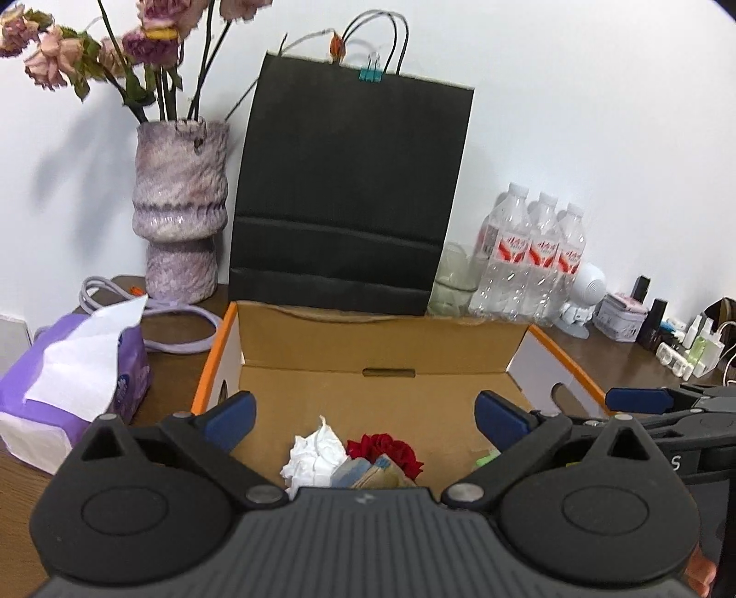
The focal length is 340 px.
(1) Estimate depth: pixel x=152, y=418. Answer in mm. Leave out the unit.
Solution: 239
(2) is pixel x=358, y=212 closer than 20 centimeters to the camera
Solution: No.
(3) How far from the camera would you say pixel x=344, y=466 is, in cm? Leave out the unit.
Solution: 19.8
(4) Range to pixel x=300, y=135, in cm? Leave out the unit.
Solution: 34.2
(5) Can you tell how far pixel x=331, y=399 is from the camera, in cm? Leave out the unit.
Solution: 31.1
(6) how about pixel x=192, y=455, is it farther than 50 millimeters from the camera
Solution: Yes.
